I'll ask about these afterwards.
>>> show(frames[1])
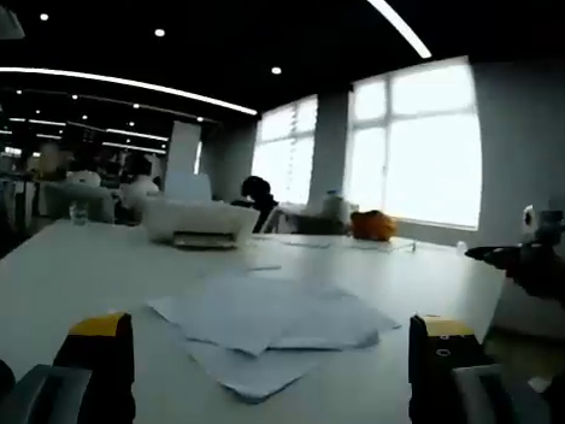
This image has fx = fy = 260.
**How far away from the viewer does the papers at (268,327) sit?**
14.2 in

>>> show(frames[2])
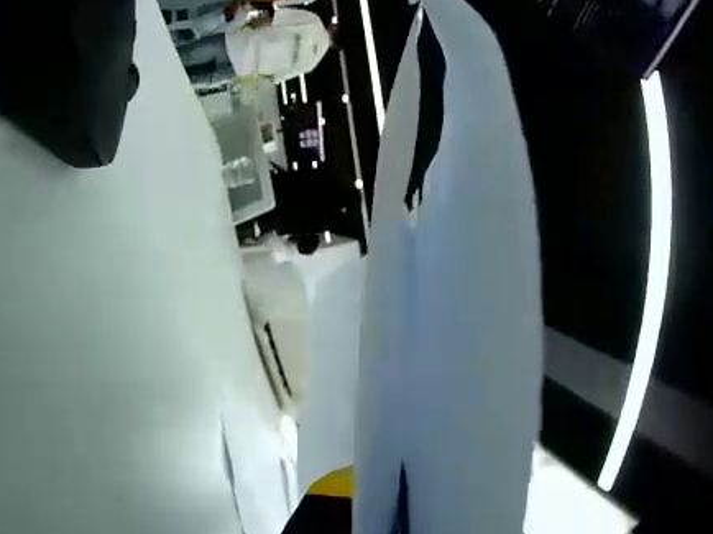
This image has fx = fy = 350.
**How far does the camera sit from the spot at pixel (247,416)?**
13.2 in

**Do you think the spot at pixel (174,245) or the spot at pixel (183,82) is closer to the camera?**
the spot at pixel (174,245)

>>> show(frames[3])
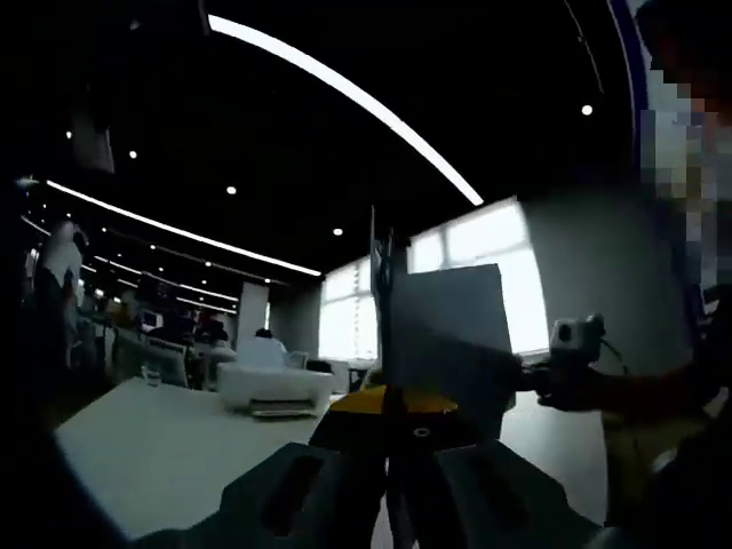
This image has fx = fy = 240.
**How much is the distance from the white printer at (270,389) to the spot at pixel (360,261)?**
146.3 in

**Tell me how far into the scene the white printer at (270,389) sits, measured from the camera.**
26.8 in

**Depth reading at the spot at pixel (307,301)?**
213.9 in

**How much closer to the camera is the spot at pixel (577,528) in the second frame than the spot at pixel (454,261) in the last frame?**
52.6 in

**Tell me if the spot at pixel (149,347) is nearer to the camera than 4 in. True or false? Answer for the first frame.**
false

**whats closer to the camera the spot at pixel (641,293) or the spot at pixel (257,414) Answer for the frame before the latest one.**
the spot at pixel (257,414)

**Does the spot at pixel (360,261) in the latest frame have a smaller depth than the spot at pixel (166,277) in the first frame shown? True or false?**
false

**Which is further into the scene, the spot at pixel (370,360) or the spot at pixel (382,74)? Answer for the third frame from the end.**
the spot at pixel (382,74)

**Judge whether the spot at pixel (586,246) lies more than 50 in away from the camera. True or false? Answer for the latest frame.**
true

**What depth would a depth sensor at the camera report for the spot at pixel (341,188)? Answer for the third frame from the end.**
126.3 in

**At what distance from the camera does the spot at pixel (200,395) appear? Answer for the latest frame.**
25.1 in

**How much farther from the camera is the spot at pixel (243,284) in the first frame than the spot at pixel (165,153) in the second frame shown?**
11.0 in

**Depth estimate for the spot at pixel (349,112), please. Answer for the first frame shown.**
124.7 in

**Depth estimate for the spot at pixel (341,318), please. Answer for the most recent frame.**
169.8 in

